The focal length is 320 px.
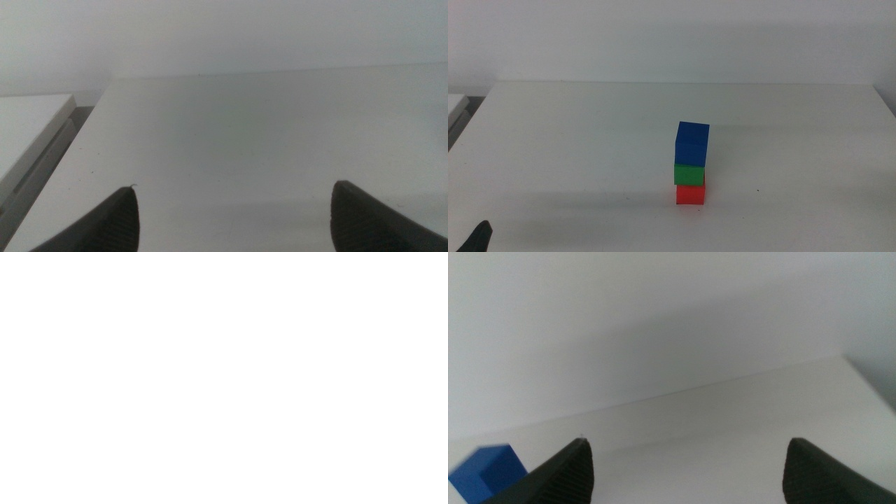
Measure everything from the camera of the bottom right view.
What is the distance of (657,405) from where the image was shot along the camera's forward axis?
62.7cm

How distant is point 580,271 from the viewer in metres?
0.566

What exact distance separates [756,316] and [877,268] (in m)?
0.213

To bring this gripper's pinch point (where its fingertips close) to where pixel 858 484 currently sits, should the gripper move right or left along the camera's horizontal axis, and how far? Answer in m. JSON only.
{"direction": "right", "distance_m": 0.042}

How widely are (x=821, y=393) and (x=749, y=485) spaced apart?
234 mm

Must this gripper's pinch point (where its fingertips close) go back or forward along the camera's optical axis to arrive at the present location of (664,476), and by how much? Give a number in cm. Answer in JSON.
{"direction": "forward", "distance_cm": 33.6}

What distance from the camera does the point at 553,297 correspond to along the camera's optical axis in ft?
1.937

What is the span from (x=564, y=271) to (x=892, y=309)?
59.4cm

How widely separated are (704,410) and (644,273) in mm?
267

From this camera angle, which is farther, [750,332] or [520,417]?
[520,417]

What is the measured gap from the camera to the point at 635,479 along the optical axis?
0.462 m

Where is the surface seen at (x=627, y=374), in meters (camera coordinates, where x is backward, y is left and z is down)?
(-0.660, 0.093, -0.005)

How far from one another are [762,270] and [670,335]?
0.662ft

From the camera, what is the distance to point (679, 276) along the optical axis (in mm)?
563

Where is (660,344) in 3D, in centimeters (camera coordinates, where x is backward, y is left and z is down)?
(-62.3, 2.2, -6.6)

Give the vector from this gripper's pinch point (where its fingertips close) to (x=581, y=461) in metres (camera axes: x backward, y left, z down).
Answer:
(0.015, 0.036, -0.004)

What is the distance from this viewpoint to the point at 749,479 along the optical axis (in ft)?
1.350

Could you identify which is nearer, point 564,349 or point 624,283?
point 624,283

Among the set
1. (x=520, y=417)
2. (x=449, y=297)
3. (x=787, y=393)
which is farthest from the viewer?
(x=520, y=417)

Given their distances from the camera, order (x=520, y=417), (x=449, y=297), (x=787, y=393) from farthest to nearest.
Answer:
(x=520, y=417), (x=449, y=297), (x=787, y=393)

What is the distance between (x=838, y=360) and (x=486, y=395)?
0.746 metres

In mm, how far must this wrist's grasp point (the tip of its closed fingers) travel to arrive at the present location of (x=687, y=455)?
375

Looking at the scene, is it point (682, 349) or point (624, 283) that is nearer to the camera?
point (624, 283)

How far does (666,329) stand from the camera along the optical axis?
60.9 cm

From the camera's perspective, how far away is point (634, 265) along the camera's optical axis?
556 mm

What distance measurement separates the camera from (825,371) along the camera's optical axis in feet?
1.934

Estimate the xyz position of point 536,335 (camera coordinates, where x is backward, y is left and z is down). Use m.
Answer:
(-0.631, 0.269, -0.083)
